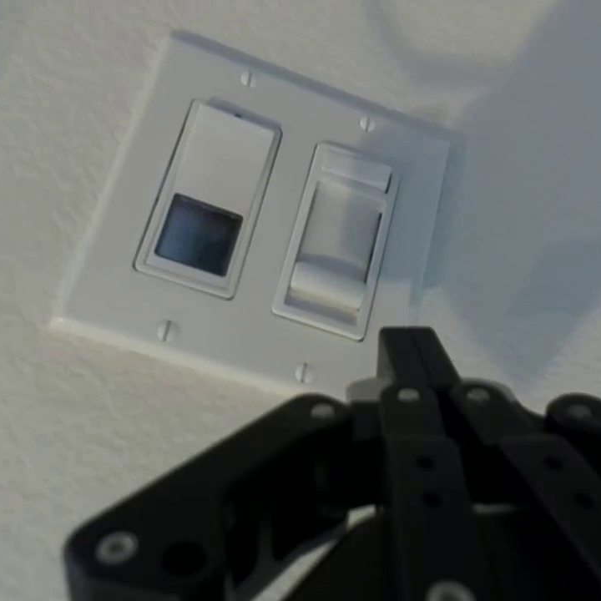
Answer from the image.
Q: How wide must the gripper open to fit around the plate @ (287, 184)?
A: 114 mm
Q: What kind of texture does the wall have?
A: Slightly bumpy, like textured plaster
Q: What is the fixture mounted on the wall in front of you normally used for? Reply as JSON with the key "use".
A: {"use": "controlling lights or other electrical devices"}
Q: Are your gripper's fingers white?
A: No, the gripper's fingers are black.
